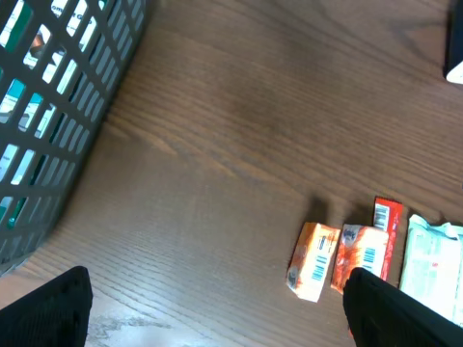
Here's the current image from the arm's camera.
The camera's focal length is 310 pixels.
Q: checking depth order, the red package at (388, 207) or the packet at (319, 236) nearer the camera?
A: packet
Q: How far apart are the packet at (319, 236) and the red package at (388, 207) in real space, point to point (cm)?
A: 11.2
